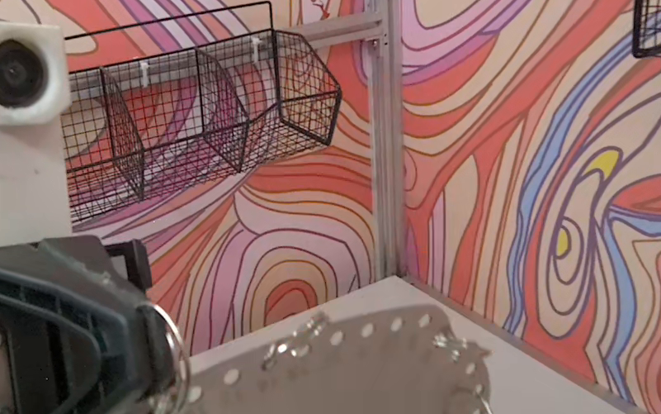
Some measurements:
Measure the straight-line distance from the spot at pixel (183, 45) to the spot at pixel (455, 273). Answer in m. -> 0.50
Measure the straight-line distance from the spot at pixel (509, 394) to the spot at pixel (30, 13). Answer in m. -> 0.69
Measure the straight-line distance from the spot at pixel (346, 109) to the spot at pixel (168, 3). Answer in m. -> 0.32
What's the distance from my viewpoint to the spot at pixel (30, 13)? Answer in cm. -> 57
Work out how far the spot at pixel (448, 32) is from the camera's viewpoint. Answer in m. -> 0.79
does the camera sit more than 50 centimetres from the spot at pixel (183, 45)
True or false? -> true
